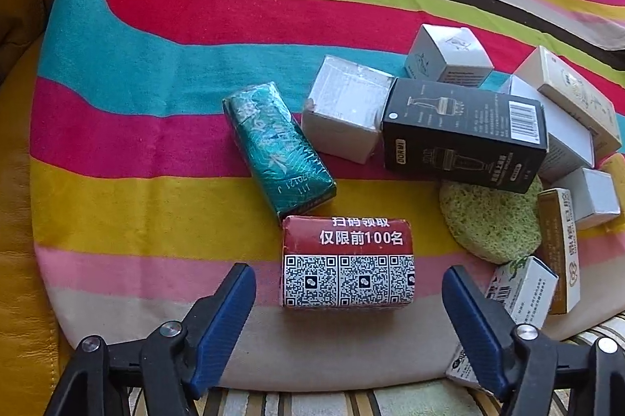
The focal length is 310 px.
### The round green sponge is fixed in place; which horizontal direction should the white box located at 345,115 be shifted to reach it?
right

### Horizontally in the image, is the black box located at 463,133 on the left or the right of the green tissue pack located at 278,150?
right

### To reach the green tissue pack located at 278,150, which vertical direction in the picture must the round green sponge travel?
up

